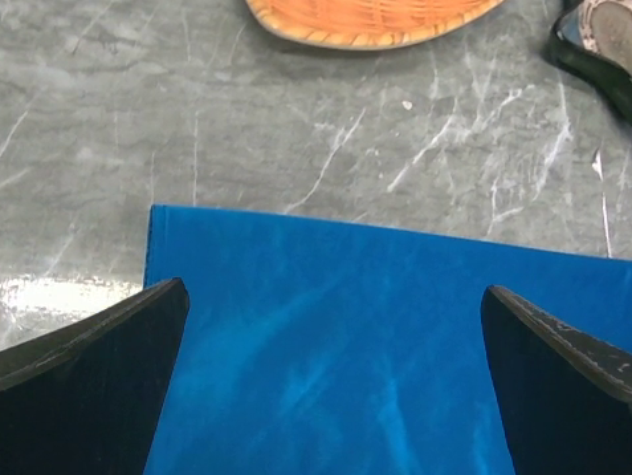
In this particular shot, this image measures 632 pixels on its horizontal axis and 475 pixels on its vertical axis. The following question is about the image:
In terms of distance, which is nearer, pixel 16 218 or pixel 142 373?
pixel 142 373

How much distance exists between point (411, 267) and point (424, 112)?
4.46 inches

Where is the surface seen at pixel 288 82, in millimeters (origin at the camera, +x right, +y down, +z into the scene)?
(-17, -98, 331)

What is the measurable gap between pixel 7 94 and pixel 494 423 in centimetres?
33.7

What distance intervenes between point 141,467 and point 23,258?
0.580 feet

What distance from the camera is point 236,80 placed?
0.320 m

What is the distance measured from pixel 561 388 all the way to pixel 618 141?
1.341 ft

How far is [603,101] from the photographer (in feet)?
1.399

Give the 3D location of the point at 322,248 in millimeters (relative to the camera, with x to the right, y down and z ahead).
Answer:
(4, 7, 312)

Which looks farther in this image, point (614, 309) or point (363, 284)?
point (614, 309)

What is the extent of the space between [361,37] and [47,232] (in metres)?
0.204

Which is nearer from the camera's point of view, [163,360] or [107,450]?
[107,450]

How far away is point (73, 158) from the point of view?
28.0cm

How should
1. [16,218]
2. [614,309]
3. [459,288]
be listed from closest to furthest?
[16,218] < [459,288] < [614,309]

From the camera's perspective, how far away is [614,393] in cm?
7.3

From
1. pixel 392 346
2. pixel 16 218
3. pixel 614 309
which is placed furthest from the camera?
pixel 614 309

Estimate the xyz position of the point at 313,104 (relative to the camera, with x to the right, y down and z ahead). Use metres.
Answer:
(-0.001, -0.085, 0.333)

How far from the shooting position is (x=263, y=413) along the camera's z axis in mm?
279

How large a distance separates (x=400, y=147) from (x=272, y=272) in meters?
0.125

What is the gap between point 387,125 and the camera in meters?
0.349

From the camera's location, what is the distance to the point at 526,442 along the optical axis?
0.109m

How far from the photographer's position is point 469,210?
35.5cm

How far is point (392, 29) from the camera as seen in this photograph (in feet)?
1.100
